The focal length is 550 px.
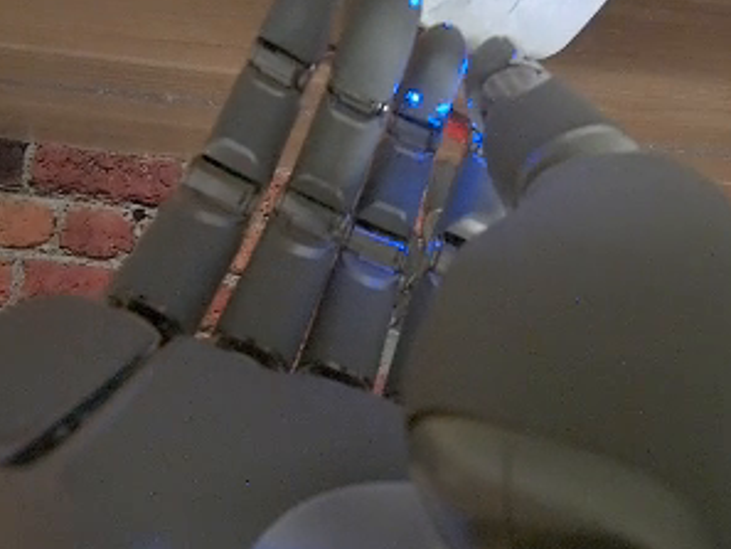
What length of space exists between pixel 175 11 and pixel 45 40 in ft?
0.406

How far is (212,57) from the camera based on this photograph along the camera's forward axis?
360 mm

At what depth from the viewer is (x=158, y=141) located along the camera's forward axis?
637mm

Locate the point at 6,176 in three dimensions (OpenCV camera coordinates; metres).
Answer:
(-0.451, -0.116, 0.695)

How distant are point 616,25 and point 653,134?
0.202 m

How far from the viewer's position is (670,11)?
24.1 cm

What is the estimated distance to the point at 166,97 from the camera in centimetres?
45.7

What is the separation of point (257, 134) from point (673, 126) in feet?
1.317

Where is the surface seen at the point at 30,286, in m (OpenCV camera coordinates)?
(-0.419, 0.013, 0.699)

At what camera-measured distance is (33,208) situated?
697 mm

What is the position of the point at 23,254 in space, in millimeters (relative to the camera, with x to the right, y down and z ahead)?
(-429, -24, 698)

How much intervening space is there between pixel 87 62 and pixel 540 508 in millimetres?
435

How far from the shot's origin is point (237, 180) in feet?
0.347

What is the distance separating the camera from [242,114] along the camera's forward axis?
0.355ft

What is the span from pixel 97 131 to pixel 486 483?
2.186ft

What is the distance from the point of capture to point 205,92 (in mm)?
433

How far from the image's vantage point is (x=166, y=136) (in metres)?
0.608

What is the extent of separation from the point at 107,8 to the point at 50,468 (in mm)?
302
